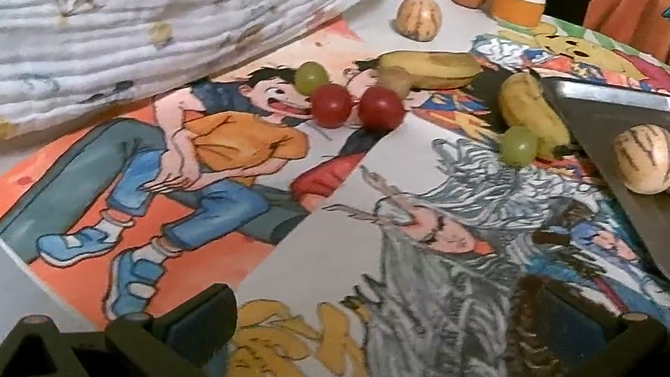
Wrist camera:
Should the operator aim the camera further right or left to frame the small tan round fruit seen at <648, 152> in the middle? right
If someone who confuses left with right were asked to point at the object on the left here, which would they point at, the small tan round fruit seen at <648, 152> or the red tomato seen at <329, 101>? the small tan round fruit
